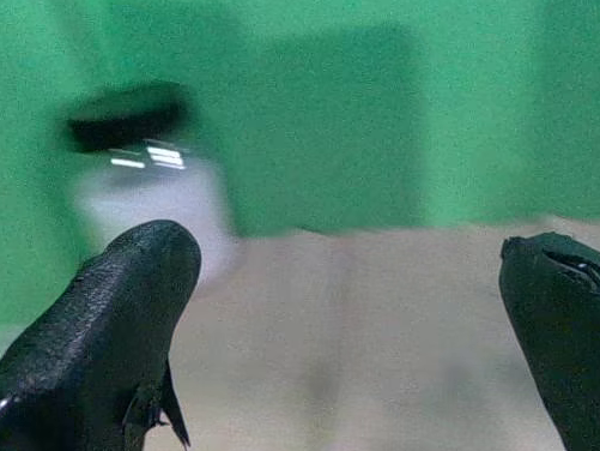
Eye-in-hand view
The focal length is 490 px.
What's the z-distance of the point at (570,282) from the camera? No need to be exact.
Approximately 0.08m.
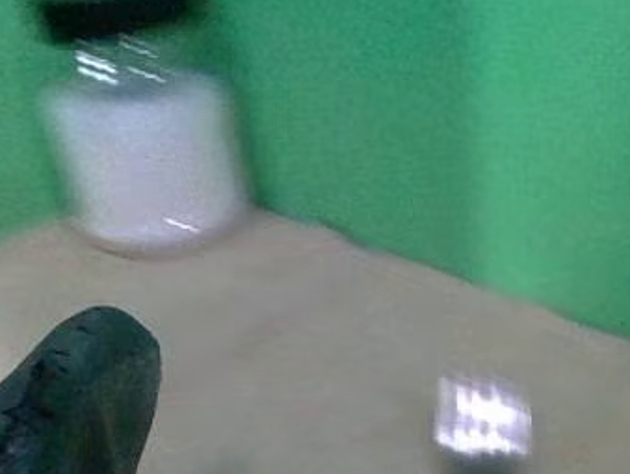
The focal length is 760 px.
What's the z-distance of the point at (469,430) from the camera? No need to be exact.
Approximately 0.29m.
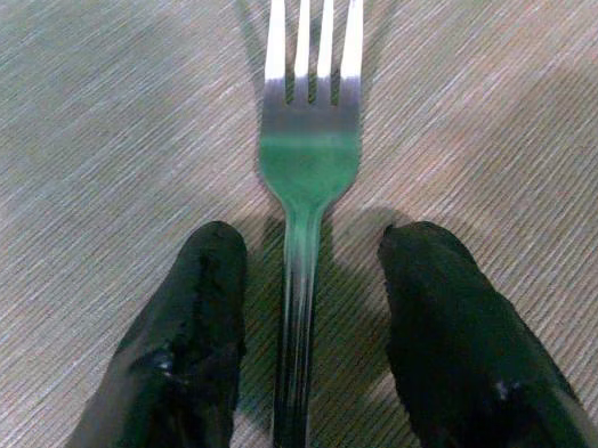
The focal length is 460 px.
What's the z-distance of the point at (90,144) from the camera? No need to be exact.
Approximately 0.12m.
